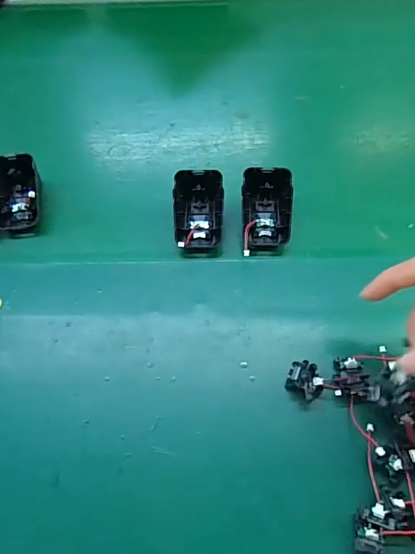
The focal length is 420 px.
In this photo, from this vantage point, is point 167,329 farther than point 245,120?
No

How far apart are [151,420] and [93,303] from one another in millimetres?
111

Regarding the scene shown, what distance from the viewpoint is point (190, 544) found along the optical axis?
288 mm

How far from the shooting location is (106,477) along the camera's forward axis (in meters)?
0.306

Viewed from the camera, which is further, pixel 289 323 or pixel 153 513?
pixel 289 323

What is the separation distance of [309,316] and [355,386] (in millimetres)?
68

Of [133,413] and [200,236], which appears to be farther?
[200,236]

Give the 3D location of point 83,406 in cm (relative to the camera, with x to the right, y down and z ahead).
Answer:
(-9.6, 10.0, 32.7)

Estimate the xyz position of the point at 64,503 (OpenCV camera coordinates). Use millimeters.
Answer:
(-103, 162, 301)

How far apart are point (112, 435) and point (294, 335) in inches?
6.39

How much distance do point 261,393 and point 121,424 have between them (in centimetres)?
11.0

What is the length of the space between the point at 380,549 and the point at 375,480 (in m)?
0.040

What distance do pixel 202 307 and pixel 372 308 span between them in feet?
0.461

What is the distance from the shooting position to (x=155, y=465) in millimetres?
309

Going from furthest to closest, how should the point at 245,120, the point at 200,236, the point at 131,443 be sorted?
the point at 245,120 > the point at 200,236 > the point at 131,443

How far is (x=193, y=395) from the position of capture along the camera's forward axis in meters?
0.327

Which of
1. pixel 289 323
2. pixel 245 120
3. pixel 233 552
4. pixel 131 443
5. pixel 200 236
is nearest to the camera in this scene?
pixel 233 552

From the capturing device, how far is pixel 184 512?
0.296 metres

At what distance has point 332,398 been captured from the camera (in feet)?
1.062

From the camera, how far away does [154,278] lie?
0.372 metres

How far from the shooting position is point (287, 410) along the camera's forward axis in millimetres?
321

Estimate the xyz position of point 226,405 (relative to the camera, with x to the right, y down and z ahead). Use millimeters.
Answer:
(14, 99, 323)

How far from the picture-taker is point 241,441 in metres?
0.313
